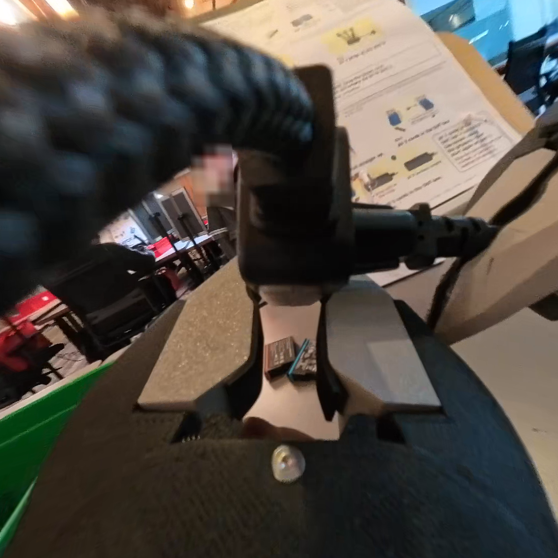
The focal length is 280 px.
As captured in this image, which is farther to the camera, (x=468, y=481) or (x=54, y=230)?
(x=468, y=481)

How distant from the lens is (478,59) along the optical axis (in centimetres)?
34.9

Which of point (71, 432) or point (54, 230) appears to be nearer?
point (54, 230)

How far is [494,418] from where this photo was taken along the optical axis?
0.060 meters

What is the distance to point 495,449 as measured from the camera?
0.179ft

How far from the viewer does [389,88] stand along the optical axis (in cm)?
34.6

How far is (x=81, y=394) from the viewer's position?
12.86 inches

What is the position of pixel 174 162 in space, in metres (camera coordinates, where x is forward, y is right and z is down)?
(0.036, -0.013, -0.015)

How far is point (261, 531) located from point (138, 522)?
0.019 meters

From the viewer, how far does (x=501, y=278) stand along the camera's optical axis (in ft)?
0.278

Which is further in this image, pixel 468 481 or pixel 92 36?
pixel 468 481

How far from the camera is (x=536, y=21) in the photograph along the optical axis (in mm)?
4114

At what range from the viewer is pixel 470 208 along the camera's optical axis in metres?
0.127

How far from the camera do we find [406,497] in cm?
4.6

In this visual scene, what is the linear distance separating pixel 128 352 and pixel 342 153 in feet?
0.254

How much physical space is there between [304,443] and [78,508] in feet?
0.131

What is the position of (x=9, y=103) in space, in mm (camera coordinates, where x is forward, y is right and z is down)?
(25, -24, -16)

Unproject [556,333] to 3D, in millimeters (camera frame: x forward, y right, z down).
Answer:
(218, 227, 43)

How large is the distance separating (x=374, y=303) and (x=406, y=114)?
355 millimetres

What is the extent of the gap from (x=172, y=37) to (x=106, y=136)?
1.5cm
